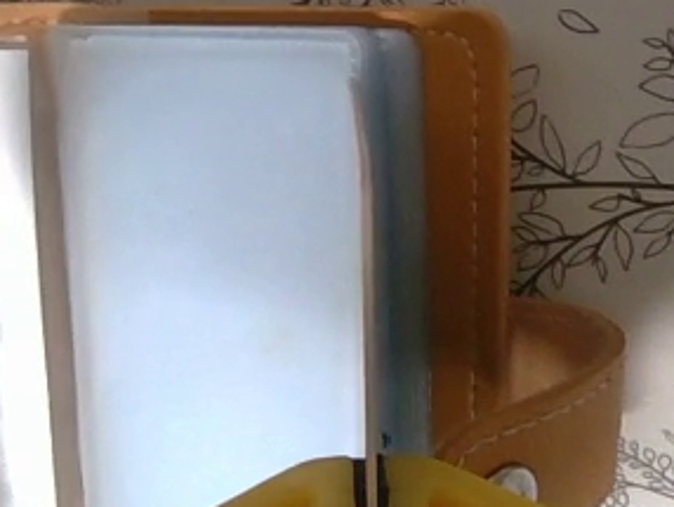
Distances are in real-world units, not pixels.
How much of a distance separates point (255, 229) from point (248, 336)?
16 millimetres

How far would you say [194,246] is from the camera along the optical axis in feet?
0.45

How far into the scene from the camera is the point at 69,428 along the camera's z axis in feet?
0.53

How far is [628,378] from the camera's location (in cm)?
13.3

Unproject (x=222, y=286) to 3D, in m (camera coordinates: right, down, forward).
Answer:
(-0.017, 0.005, 0.136)

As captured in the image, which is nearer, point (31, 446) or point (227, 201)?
point (227, 201)

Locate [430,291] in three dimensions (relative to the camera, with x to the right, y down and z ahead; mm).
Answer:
(12, 5, 122)

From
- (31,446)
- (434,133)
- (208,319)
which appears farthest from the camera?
(31,446)

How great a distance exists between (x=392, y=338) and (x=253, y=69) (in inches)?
1.59

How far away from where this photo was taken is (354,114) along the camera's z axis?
0.12m

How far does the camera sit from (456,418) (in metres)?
0.13

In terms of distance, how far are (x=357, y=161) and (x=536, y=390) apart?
0.04 m

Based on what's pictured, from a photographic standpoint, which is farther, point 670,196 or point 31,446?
point 31,446

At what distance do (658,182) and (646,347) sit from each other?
0.02 metres

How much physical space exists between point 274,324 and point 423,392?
0.02 m

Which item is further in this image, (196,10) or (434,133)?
(196,10)

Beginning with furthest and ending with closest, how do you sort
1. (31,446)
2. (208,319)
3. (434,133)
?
(31,446)
(208,319)
(434,133)

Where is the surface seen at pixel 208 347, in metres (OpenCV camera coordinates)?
(-0.019, 0.014, 0.140)

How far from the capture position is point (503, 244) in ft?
0.40

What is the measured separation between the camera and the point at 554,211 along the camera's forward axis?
0.13 m

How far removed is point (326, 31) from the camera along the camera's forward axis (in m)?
0.12

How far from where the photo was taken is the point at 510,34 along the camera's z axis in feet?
0.41

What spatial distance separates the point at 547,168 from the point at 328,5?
0.133 ft
